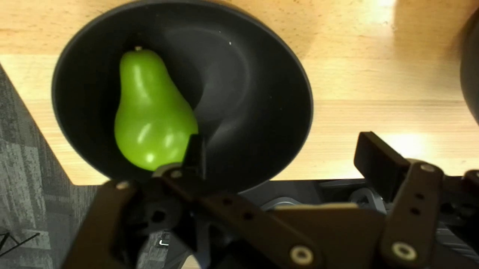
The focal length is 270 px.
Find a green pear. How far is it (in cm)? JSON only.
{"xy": [153, 112], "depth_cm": 19.3}
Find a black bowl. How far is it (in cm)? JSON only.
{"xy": [262, 97], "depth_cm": 22.2}
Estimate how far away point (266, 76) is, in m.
0.21
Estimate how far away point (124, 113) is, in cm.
19.5
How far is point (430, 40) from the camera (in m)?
0.20
